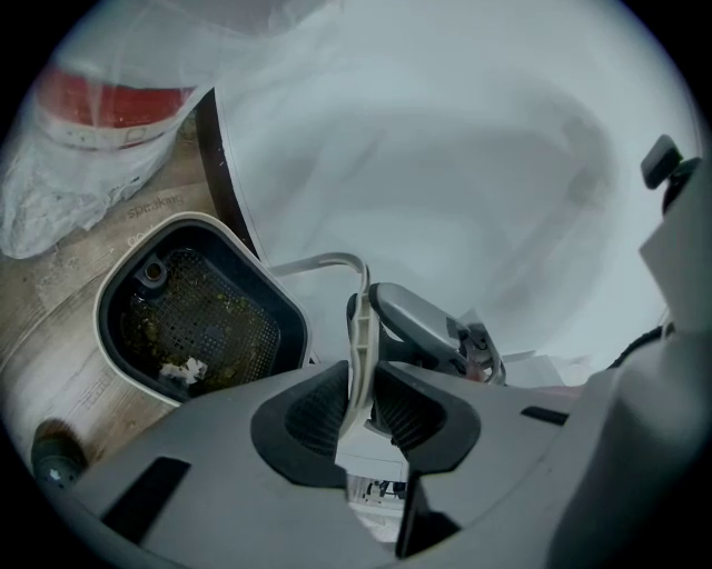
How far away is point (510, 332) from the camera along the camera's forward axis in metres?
0.334

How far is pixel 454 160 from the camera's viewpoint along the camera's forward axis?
201mm

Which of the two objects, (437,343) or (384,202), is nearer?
(437,343)

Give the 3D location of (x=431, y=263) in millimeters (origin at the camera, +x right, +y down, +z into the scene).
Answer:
(138, -38, 298)

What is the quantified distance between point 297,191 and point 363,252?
170mm

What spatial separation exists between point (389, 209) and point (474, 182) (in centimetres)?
14.6

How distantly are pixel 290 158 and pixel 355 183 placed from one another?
0.131 meters

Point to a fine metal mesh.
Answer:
[211,316]

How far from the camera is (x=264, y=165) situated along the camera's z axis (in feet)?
0.859

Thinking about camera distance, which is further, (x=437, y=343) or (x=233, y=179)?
(x=233, y=179)

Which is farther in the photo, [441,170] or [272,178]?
[272,178]

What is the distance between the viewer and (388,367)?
0.313 ft

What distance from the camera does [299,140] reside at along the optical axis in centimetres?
23.0

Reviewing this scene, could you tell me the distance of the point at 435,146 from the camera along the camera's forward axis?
19.7 centimetres

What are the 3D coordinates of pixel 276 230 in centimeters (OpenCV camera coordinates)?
(-17.3, -11.6, 33.1)

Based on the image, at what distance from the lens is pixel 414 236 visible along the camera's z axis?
0.279 metres

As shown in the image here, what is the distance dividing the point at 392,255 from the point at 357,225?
8.4cm

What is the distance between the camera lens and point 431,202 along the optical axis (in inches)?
9.61
